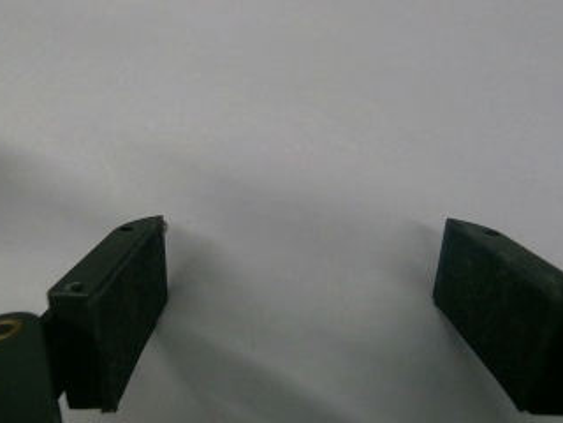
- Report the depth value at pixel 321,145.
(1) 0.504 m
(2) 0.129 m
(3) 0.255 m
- (2) 0.129 m
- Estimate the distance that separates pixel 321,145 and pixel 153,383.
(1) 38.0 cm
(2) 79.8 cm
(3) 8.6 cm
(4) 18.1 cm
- (3) 8.6 cm
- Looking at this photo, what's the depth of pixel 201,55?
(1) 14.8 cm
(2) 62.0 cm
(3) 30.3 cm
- (1) 14.8 cm
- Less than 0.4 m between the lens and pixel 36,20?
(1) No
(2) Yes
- (2) Yes
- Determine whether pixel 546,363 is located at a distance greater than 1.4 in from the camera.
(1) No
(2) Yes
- (2) Yes
